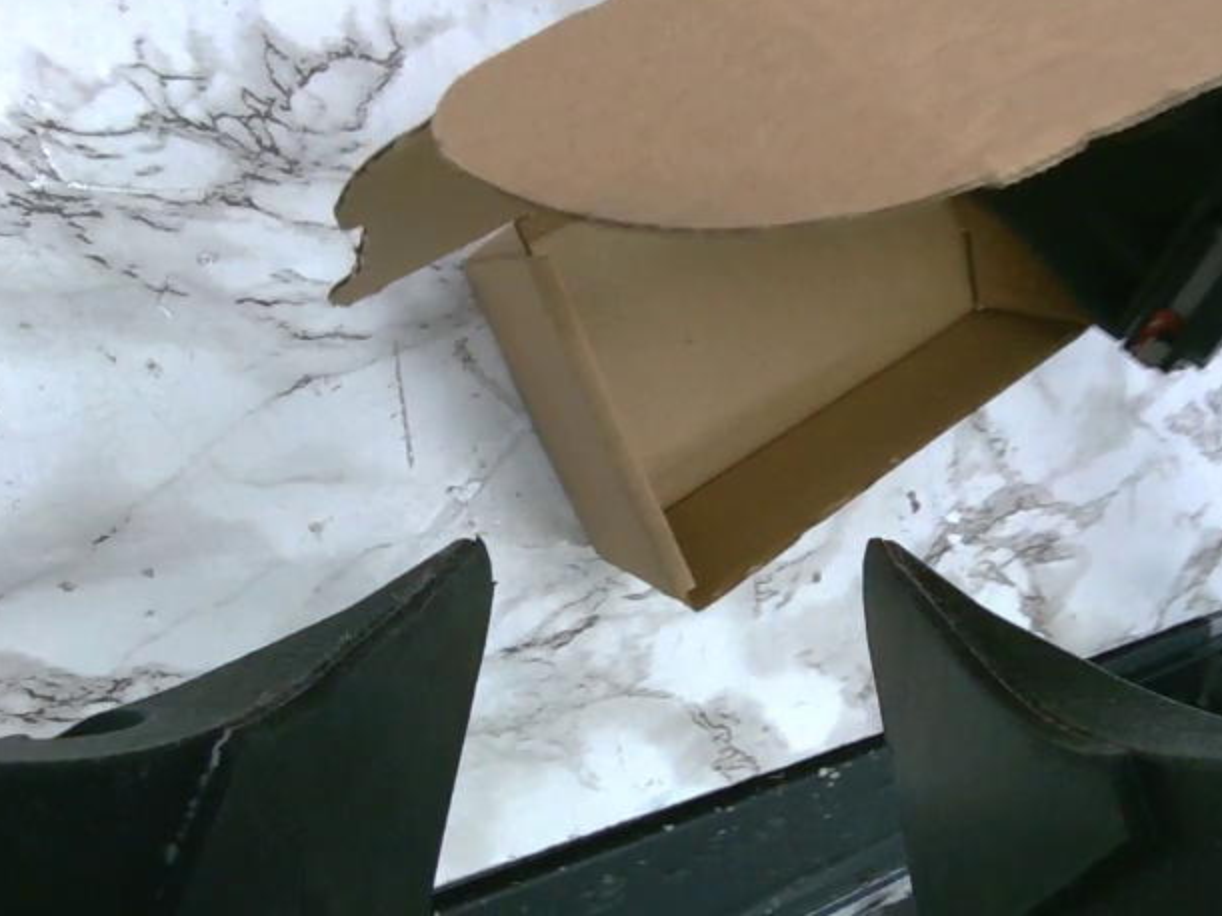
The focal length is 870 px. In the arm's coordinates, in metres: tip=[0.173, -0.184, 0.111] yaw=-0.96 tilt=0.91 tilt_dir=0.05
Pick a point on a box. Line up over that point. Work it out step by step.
Box: pixel (747, 365)
Where the gripper would land: (466, 472)
Gap right in the picture ≈ 0.086 m
Gap up in the picture ≈ 0.027 m
Picture right, in the arm's axes = (cos(yaw), sin(yaw)) = (cos(-0.96), sin(-0.96)) = (0.574, -0.819)
Picture up, in the arm's axes = (-sin(yaw), cos(yaw)) = (0.819, 0.574)
Move = gap right × picture right + gap up × picture up = 0.086 × (0.574, -0.819) + 0.027 × (0.819, 0.574) = (0.071, -0.055) m
Target = tip + move = (0.173, -0.184) + (0.071, -0.055) = (0.244, -0.239) m
Length of the move = √(0.071² + (-0.055)²) = 0.090 m
Lined up before the move (within 0.02 m)? 0.090 ≥ 0.02, so no
